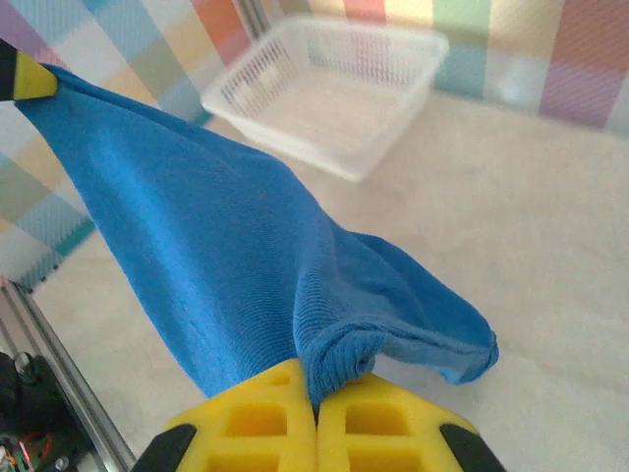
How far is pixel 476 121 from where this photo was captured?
595mm

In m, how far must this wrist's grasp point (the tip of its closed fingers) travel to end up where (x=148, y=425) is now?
0.489

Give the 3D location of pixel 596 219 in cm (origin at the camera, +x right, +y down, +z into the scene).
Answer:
(34.3, -2.1, 45.9)

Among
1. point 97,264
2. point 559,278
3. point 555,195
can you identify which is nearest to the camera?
point 559,278

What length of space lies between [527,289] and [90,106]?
0.468 m

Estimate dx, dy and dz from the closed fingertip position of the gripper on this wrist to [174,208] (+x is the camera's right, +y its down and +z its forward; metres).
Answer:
(-0.074, -0.050, 0.112)

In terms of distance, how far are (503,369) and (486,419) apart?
0.055m

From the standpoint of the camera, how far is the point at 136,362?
1.781 feet

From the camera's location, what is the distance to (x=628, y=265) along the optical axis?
1.380 ft

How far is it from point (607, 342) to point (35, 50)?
863mm

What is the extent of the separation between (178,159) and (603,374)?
43.4 centimetres

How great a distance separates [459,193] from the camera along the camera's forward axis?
1.755ft

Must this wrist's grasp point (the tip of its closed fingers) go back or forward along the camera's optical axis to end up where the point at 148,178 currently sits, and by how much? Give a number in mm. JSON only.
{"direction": "forward", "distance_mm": 131}

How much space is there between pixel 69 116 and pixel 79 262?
486mm

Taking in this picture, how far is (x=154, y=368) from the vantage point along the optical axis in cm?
52.9

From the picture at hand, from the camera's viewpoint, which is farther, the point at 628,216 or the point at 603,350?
the point at 628,216

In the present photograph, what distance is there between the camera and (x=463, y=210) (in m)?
0.519

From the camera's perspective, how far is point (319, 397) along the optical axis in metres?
0.071

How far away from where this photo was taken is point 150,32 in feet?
2.346

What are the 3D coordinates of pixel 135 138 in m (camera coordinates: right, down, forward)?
(-0.114, -0.065, 0.251)

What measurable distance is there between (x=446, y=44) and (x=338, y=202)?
0.887ft

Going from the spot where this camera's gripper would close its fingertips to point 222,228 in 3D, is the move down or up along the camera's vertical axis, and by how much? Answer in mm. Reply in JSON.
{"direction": "up", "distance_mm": 39}

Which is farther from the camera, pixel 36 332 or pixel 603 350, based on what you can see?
pixel 36 332

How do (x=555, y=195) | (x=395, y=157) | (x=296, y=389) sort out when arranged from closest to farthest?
(x=296, y=389) < (x=555, y=195) < (x=395, y=157)

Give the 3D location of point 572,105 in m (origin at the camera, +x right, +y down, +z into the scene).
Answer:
(0.369, -0.185, 0.537)

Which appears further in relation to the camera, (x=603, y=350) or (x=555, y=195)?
(x=555, y=195)

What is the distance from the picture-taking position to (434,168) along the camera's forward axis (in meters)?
0.570
